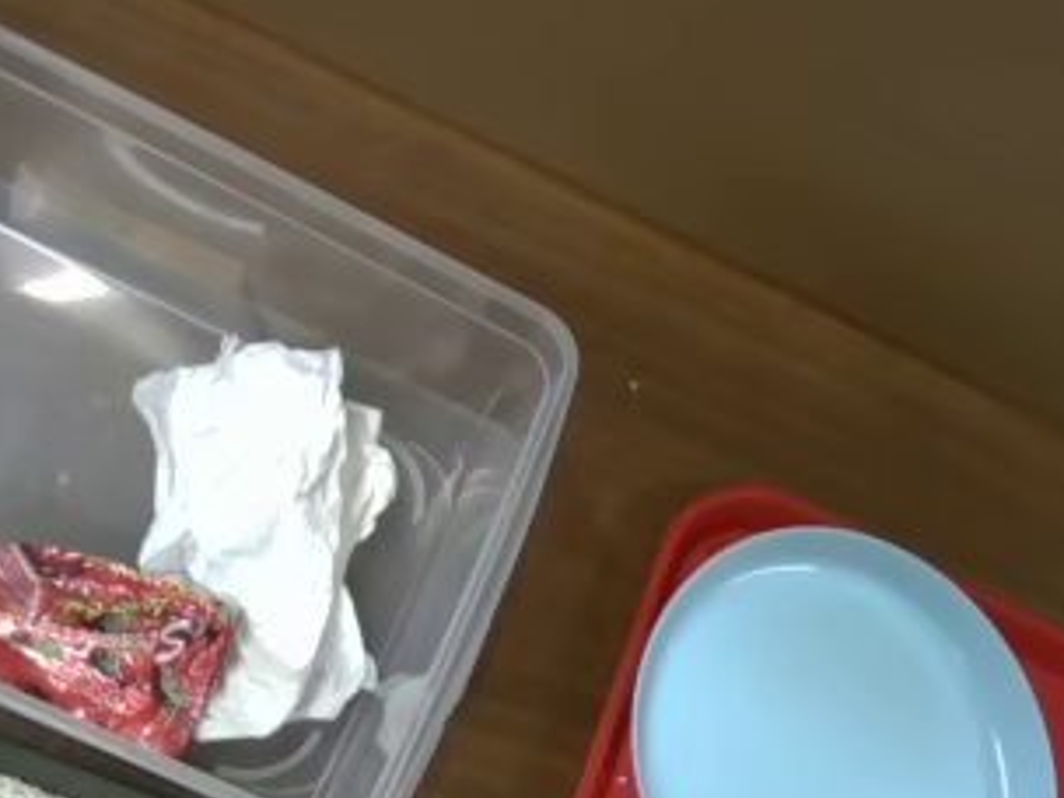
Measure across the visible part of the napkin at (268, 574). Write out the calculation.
Actual span ≈ 13.7 cm
Edge pixels: (263, 343), (272, 732)
Span in the image = √((272 - 263)² + (732 - 343)²) = 389 px
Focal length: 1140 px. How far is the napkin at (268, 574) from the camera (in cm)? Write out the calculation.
Depth = focal length × actual span / span in the image = 1140 × 13.7 / 389 = 40.1 cm
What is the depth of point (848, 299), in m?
0.535
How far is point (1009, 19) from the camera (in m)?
0.392
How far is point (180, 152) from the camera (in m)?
0.375
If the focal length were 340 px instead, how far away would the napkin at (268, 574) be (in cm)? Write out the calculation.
Depth = focal length × actual span / span in the image = 340 × 13.7 / 389 = 12.0 cm
